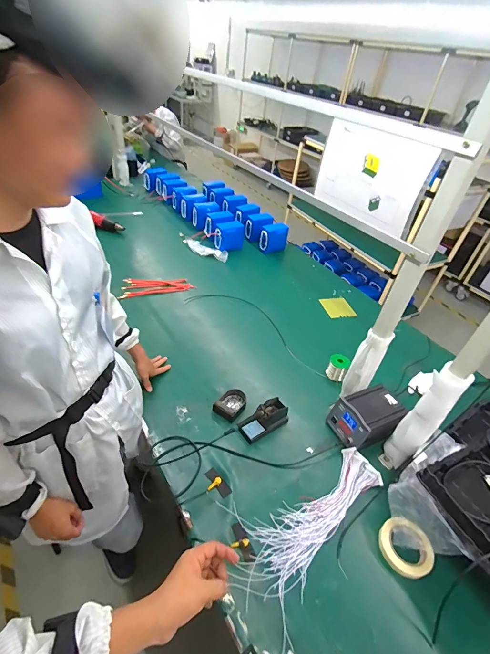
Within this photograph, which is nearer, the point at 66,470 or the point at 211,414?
the point at 66,470

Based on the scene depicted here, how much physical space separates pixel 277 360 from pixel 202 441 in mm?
465

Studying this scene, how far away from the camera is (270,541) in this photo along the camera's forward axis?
73.9cm

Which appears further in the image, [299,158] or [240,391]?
[299,158]

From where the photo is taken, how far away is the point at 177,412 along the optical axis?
968 millimetres

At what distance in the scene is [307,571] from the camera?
706mm

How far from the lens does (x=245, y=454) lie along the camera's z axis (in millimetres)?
901

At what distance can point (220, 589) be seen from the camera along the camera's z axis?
18.11 inches

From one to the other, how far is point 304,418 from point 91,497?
607 mm

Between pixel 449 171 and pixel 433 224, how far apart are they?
0.100 metres

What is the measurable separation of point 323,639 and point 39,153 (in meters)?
0.961

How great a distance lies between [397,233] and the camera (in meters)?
0.758

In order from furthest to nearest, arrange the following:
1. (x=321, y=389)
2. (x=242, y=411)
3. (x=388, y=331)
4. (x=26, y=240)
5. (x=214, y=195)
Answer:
(x=214, y=195) → (x=321, y=389) → (x=242, y=411) → (x=388, y=331) → (x=26, y=240)

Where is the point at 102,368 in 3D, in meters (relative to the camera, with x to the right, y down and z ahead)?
(-0.300, 0.087, 0.693)

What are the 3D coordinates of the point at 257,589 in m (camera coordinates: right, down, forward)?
(0.026, 0.534, 0.671)

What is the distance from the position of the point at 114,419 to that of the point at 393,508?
693 mm

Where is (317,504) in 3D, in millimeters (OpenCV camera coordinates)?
(178, 434, 807)

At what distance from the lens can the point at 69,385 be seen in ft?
2.104

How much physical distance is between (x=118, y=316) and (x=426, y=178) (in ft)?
2.640

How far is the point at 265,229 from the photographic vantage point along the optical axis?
1.715 m

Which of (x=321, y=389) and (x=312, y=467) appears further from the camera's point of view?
(x=321, y=389)

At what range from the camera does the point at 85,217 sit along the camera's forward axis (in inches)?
27.54

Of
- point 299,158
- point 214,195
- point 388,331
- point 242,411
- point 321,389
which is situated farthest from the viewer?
point 299,158
